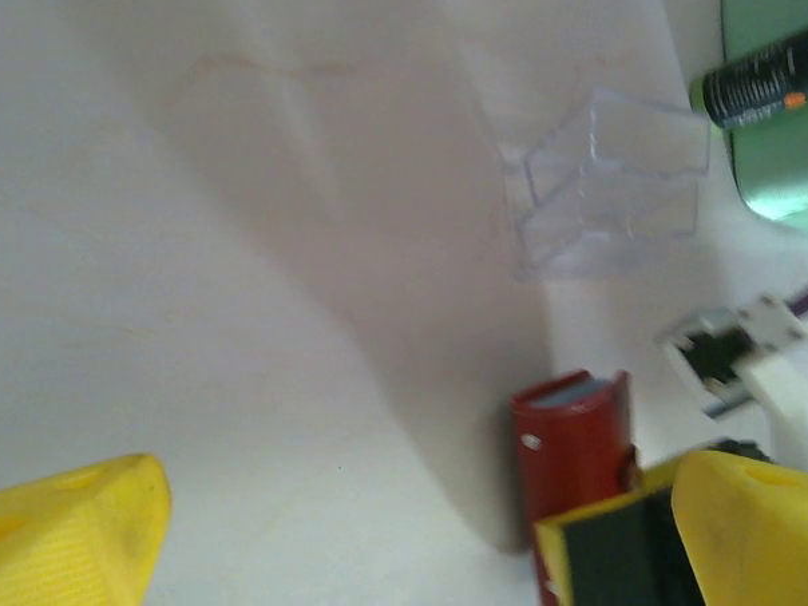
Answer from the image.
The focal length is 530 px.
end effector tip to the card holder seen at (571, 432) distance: 0.16 meters
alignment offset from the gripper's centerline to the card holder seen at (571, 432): 0.07 meters to the right; 0.09 meters down
